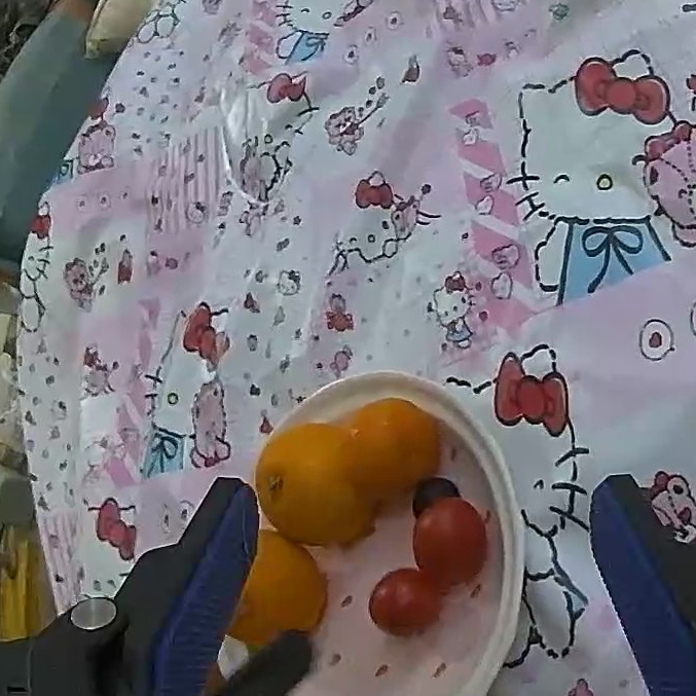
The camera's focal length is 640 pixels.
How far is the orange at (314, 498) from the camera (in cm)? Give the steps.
Real size ~ 6.0 cm
Opposite edges: (291, 428), (330, 544)
Size in the image = sqrt((330 - 291)**2 + (544 - 428)**2) = 122 px
Distance from the camera = focal length * real size / size in the image = 640 * 6.0 / 122 = 31.5 cm
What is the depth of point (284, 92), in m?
0.484
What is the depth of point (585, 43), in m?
0.317
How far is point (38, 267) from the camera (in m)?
0.544
